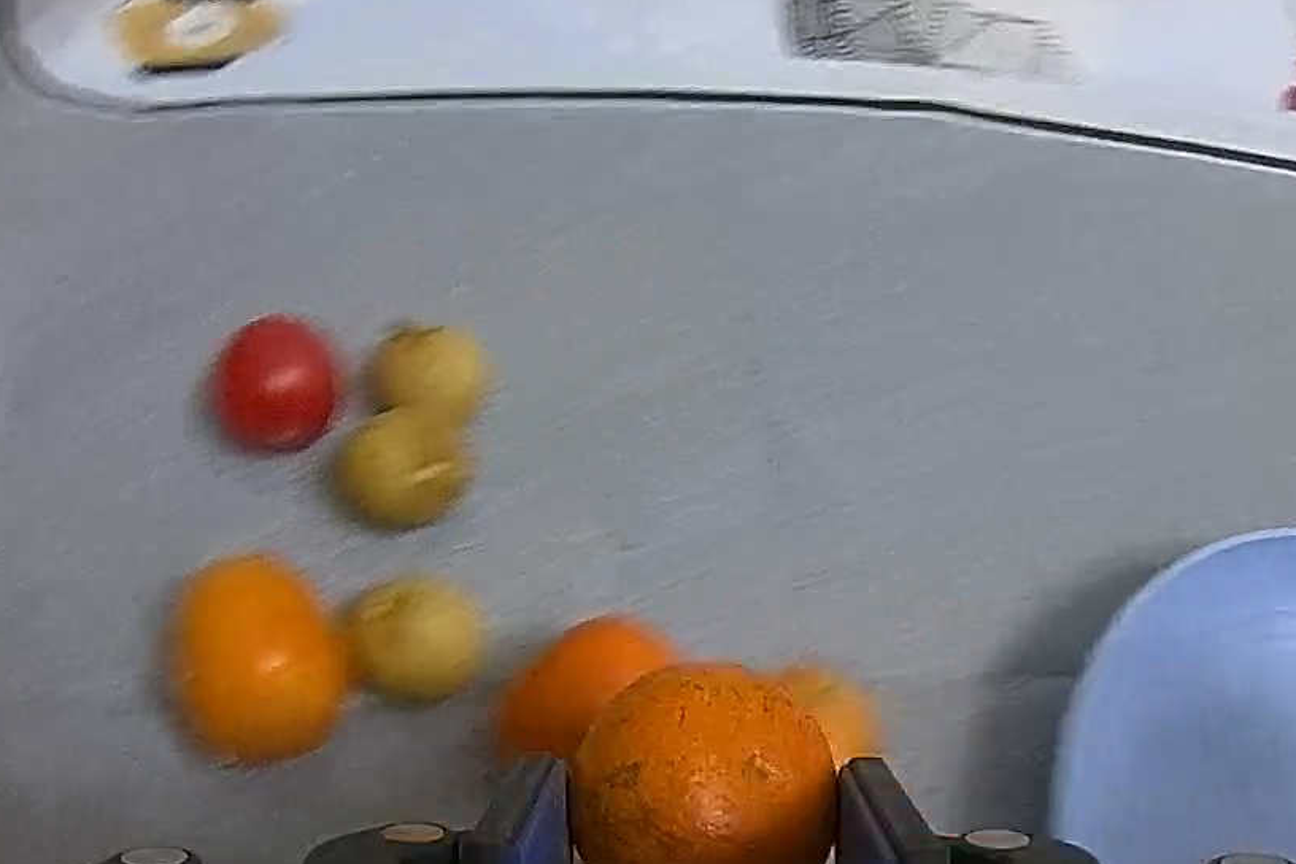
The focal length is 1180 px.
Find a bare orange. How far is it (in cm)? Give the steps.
Pixel: (534, 715)
Opposite edges: (506, 752), (643, 623)
Size in pixels = sqrt((643 - 506)**2 + (752 - 623)**2) = 188 px
Actual size ~ 3.7 cm
Distance from the camera = focal length * actual size / size in pixels = 1180 * 3.7 / 188 = 23.2 cm
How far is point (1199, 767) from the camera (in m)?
0.264
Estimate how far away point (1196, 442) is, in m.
0.333
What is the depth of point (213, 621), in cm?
21.0
